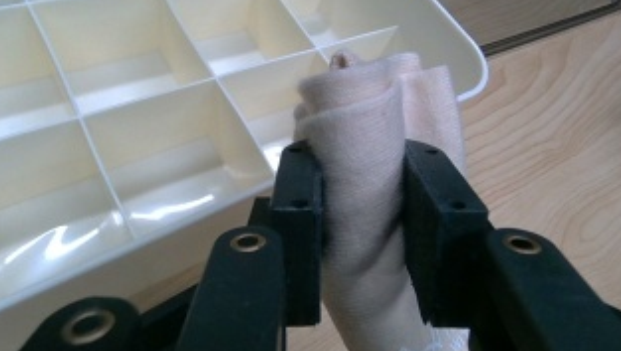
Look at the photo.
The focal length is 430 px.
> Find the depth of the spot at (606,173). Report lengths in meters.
0.310 m
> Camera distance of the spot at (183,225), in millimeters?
139 mm
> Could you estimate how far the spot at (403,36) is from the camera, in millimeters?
241 mm
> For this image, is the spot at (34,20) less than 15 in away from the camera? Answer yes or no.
yes
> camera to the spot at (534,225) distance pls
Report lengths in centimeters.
26.8 cm
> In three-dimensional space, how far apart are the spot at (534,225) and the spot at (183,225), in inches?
8.8 in
